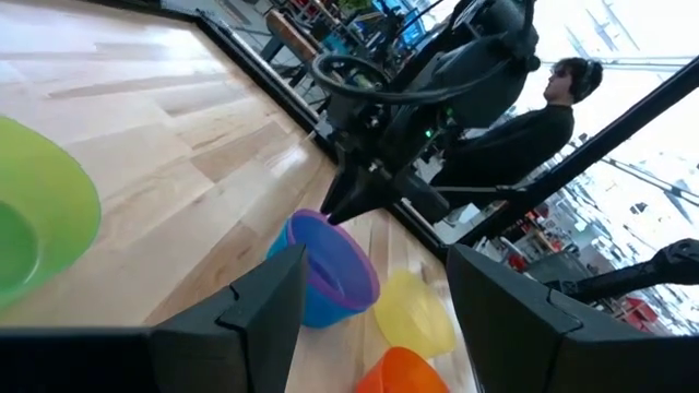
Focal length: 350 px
### The spot at 619,63 and the spot at 141,82: which is further from the camera? Answer in a sentence.
The spot at 619,63 lies farther out.

### Check: the spot at 625,55 nearer than 800 centimeters to camera? Yes or no?
Yes.

### Can you estimate how far the spot at 625,55 is from the spot at 619,63? Tell me briefly.
Somewhere around 10.3 centimeters.

### Which is farther out, the spot at 78,312 or the spot at 415,345? Answer in a sentence.
I'd go with the spot at 415,345.

